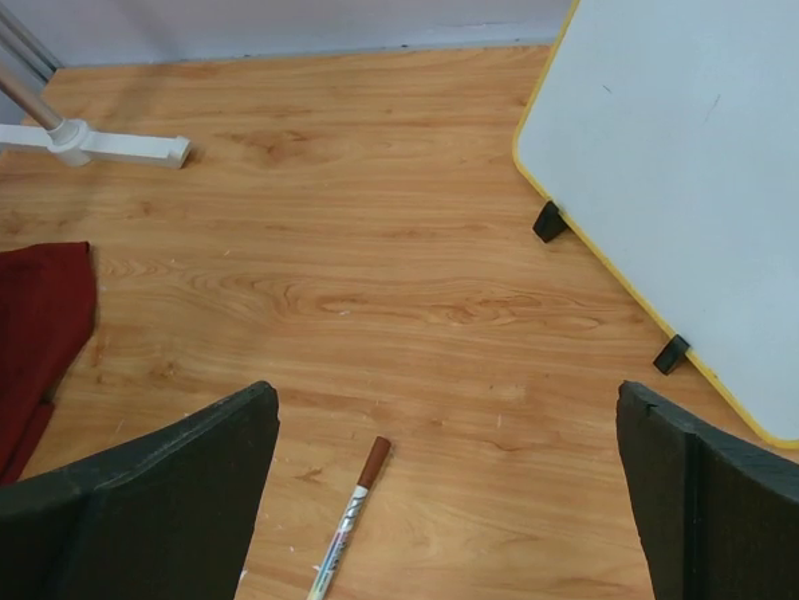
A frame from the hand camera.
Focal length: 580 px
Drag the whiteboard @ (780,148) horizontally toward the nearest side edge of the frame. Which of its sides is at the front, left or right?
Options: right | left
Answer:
right
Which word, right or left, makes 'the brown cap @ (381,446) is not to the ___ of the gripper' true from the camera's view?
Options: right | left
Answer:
right
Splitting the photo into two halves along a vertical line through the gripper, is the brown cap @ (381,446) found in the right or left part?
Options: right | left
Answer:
left
